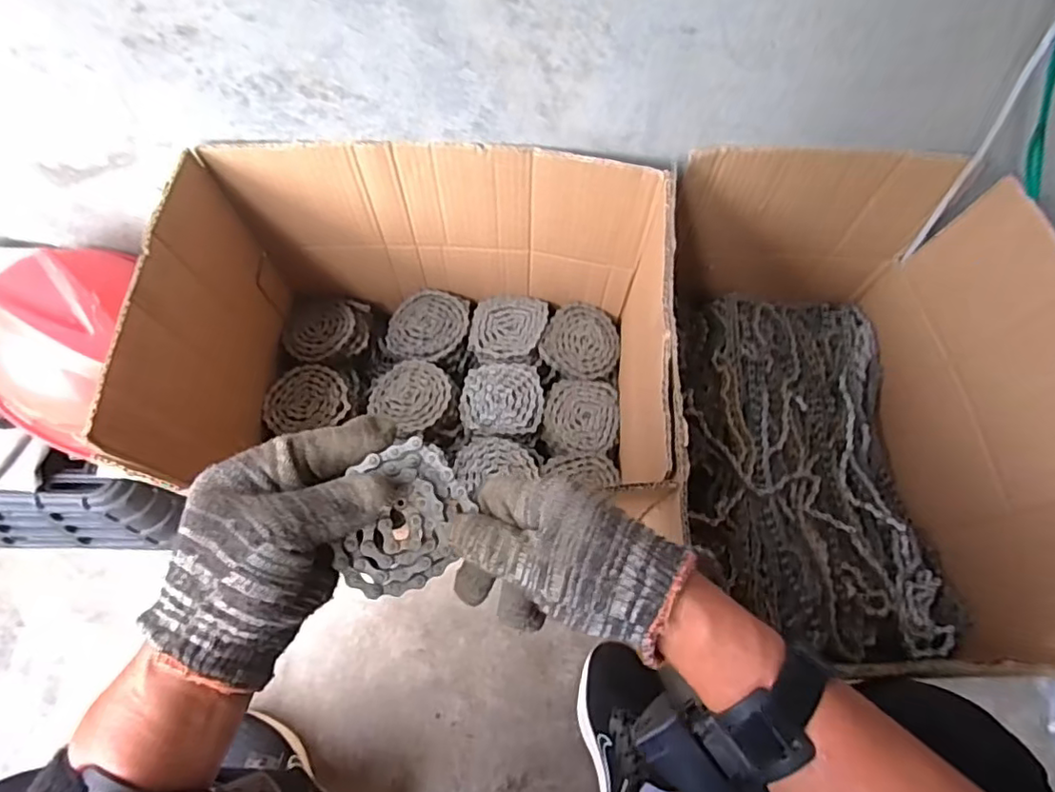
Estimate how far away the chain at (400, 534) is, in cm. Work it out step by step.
Endpoints: (408, 438), (407, 592)
Real size: about 8.8 cm
Apparent size = sqrt((408 - 407)^2 + (592 - 438)^2) = 154 px
Focal length: about 580 px
Depth = focal length * real size / apparent size = 580 * 8.8 / 154 = 33.1 cm
